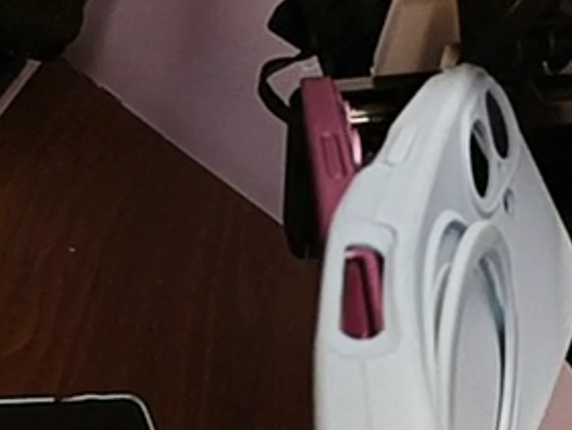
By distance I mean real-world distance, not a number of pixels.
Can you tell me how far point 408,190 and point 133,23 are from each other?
1.989 ft

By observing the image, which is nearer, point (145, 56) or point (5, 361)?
point (5, 361)

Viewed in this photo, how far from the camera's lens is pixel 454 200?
0.101 metres

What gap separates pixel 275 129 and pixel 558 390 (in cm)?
50.8

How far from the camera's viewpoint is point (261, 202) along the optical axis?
2.534 feet

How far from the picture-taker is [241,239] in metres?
0.674

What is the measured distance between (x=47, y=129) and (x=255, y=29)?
22.0 centimetres

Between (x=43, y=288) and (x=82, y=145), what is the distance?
163 mm

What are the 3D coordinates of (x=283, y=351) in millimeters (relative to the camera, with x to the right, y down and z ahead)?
(-3, 121, 611)

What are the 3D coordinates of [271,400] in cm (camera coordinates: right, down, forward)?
(-1.4, 15.3, 56.3)

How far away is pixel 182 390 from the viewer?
19.64 inches

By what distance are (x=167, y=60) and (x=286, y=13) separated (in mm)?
414

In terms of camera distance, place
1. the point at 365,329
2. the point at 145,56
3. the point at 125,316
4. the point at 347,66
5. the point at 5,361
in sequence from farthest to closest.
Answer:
1. the point at 145,56
2. the point at 125,316
3. the point at 5,361
4. the point at 347,66
5. the point at 365,329

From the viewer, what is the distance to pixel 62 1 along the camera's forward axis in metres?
0.424

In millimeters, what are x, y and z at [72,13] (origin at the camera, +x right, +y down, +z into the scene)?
(-144, -131, 432)

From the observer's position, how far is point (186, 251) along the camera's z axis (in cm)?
60.5

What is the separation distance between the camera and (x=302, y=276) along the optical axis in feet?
2.331

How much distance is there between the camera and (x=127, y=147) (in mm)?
629

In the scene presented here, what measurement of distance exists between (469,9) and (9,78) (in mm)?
506

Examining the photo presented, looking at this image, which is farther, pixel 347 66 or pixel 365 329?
pixel 347 66

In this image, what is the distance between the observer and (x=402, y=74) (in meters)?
0.179

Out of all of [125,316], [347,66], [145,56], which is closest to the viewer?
[347,66]
